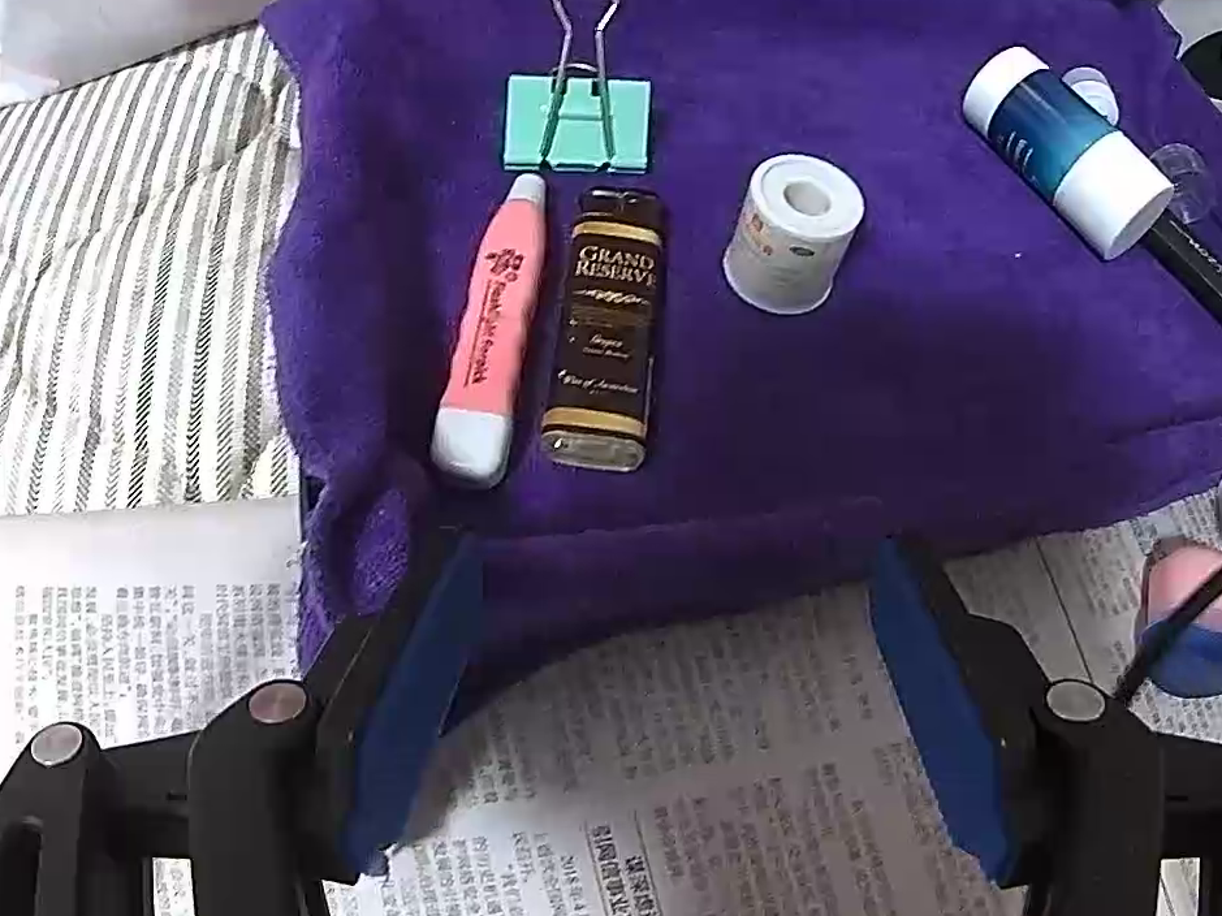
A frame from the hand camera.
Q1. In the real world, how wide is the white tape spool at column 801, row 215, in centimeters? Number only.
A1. 2.7

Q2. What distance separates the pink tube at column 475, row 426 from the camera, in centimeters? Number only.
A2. 16.3

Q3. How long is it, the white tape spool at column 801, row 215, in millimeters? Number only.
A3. 41

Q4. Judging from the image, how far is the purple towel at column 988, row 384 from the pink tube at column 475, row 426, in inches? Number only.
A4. 5.3

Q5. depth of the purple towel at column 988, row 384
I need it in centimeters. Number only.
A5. 20.5

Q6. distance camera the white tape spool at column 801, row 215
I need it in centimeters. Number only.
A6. 18.8

